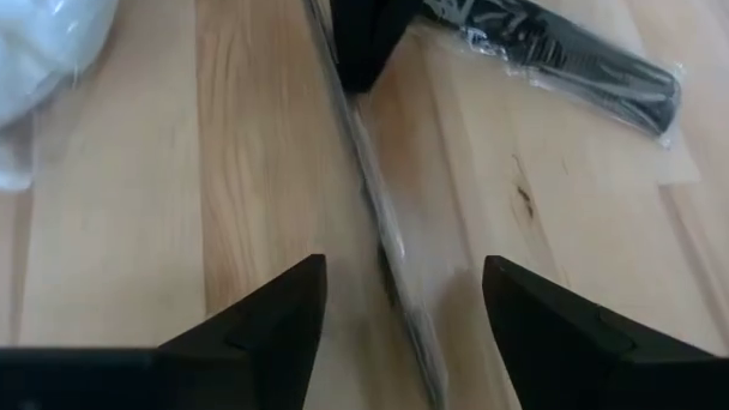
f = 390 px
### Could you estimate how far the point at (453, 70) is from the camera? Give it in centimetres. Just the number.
14.0

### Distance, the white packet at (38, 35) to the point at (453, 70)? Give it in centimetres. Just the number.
12.4

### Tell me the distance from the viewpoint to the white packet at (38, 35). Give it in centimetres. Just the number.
10.4

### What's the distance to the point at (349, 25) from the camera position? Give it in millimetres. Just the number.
125

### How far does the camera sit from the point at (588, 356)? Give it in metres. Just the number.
0.062

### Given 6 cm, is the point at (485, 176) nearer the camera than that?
no

